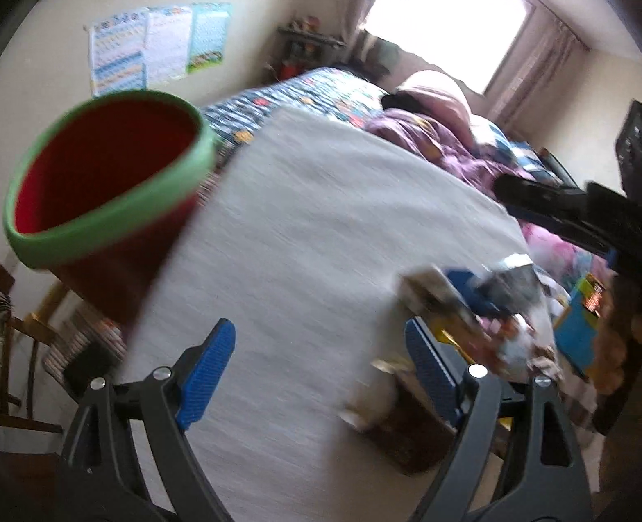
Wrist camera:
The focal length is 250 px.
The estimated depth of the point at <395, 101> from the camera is 126.4 cm.
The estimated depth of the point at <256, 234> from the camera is 20.7 cm.
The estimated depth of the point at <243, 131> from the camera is 81.1 cm.
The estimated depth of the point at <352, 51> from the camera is 200.7 cm.
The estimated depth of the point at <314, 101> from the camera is 117.6 cm.
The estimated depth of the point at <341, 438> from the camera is 14.0 cm.
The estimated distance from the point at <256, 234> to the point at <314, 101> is 128.4 cm.
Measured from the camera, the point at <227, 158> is 76.4 cm away.
